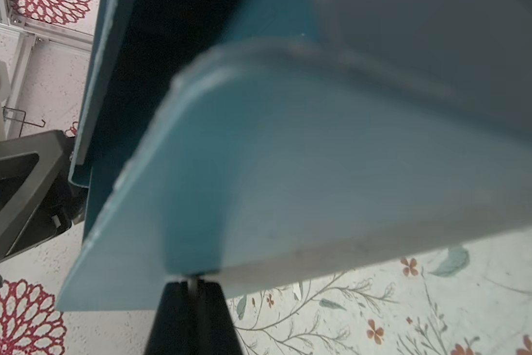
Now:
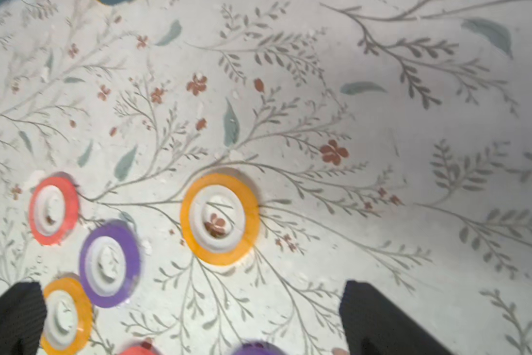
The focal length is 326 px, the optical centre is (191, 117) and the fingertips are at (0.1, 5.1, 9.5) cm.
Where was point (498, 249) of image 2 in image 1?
out of view
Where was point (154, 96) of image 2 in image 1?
out of view
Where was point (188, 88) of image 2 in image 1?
out of view
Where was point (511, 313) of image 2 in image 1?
out of view
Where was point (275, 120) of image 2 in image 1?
out of view
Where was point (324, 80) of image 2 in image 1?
out of view
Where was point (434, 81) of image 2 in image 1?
out of view
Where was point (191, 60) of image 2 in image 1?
[508, 310]
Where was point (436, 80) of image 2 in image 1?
out of view
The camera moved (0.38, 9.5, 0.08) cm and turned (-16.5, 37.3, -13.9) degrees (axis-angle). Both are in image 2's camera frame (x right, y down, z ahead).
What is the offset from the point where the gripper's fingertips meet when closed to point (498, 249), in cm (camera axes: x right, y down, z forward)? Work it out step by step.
Match in image 1: out of view, so can't triangulate
Depth by eye ≈ 15.5 cm
Right of the camera ≈ 14.6 cm
Down from the camera ≈ 5.9 cm
Offset = (right, down, depth) - fingertips = (14.6, 5.9, 15.5) - (0.1, 5.1, 9.5) = (14.5, 0.8, 6.0) cm
Between the fingers? no
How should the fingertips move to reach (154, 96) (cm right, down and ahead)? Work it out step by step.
Match in image 1: out of view, so can't triangulate
Depth by eye ≈ 26.6 cm
Right of the camera = (x - centre x) * depth / focal length = (154 - 191) * 26.6 / 326 = -3.0 cm
Down from the camera = (y - centre y) * depth / focal length = (96 - 117) * 26.6 / 326 = -1.7 cm
Offset = (right, down, depth) - fingertips = (-3.0, -1.7, 26.6) - (0.1, 5.1, 9.5) = (-3.1, -6.8, 17.1) cm
Between the fingers? no
